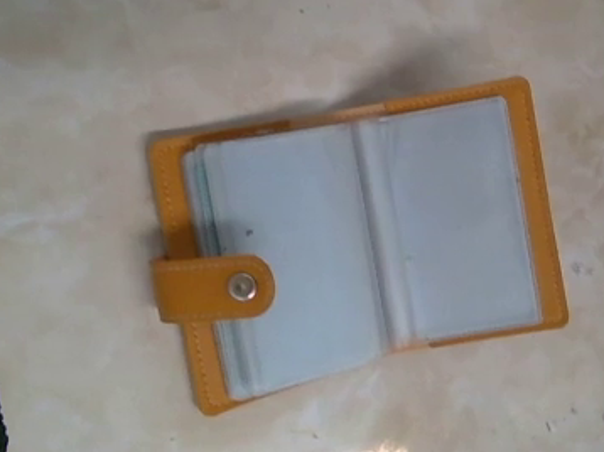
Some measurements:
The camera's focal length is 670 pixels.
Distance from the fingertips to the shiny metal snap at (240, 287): 5.3 in.
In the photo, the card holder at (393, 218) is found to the right of the gripper.
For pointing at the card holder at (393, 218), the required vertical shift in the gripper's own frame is down.
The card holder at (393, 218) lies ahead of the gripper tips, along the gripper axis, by 6.7 in.
